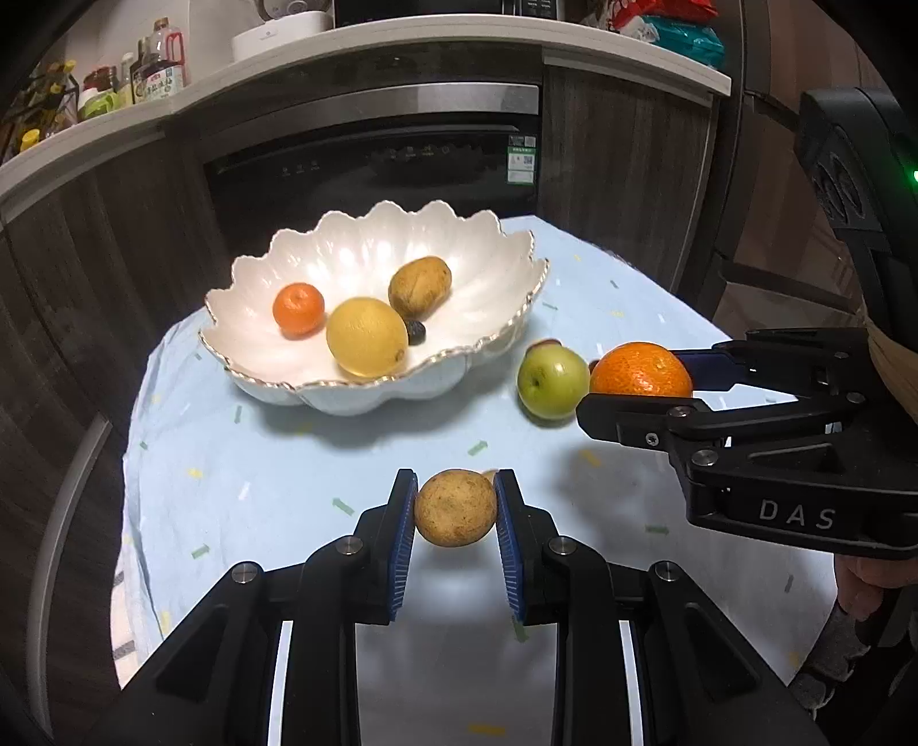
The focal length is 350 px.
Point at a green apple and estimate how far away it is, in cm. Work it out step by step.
Position in the image: (552, 382)
Edge pixels: (530, 415), (571, 349)
Apparent size = sqrt((571 - 530)^2 + (415 - 349)^2) = 78 px
True size: about 5.0 cm
Distance from the camera = focal length * true size / apparent size = 350 * 5.0 / 78 = 22.4 cm
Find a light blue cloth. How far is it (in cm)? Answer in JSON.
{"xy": [276, 459], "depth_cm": 21.0}
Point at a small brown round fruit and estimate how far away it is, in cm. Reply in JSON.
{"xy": [456, 508], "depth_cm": 10.1}
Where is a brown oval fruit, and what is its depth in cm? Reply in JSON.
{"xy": [419, 286], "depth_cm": 28.7}
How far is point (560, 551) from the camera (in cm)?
7.3
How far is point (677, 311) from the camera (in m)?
0.311
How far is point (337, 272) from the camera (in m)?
0.346
